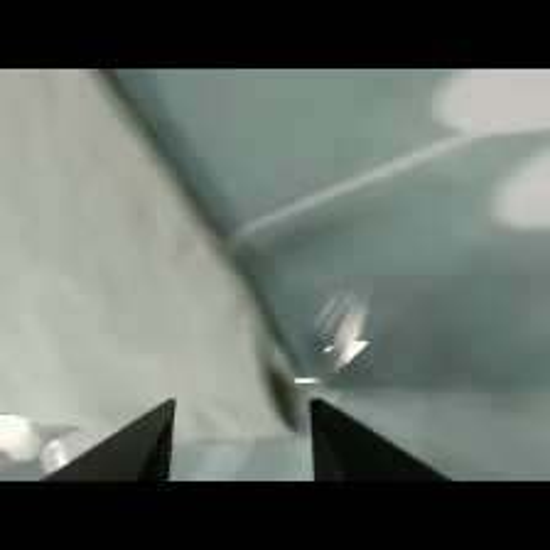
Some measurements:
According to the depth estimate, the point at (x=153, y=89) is 0.148 m from the camera.
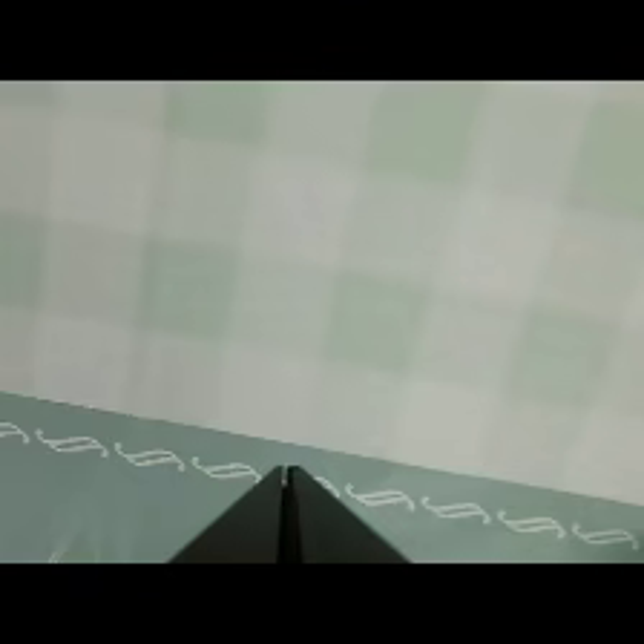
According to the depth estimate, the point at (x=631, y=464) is 0.305 m from the camera.
